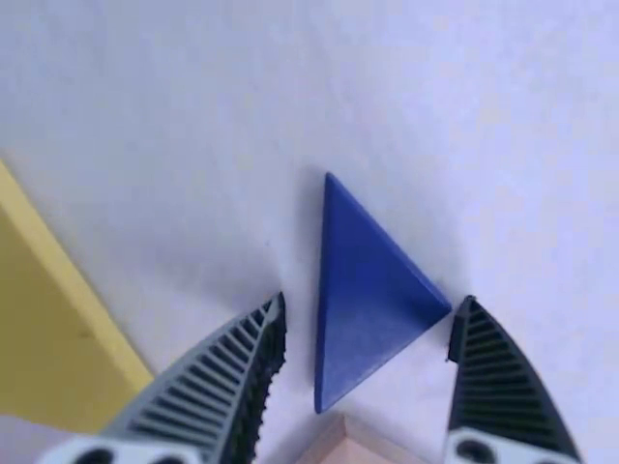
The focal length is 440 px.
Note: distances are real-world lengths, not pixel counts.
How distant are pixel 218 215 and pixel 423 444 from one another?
0.314 ft

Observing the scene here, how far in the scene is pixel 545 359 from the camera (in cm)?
13.0

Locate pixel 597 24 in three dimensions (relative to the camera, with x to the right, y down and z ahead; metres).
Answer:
(0.067, -0.048, 0.101)

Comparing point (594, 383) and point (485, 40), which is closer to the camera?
point (485, 40)

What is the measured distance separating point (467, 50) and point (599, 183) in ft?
0.16

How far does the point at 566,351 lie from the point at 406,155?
0.254 ft

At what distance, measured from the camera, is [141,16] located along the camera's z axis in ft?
0.32

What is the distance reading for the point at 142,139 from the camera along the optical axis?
4.16 inches

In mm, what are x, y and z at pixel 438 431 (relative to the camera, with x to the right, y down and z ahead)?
(40, 62, 137)

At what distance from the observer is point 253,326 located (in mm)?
107

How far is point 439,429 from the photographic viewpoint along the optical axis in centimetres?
13.6

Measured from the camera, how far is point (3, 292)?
109mm

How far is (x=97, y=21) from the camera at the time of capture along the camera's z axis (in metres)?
0.10

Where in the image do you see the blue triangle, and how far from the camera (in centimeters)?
(368,275), 11.5 centimeters

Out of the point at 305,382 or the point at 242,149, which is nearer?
the point at 242,149

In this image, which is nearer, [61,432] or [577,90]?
[577,90]

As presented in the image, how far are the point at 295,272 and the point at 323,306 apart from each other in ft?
0.04

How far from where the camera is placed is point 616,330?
128 millimetres
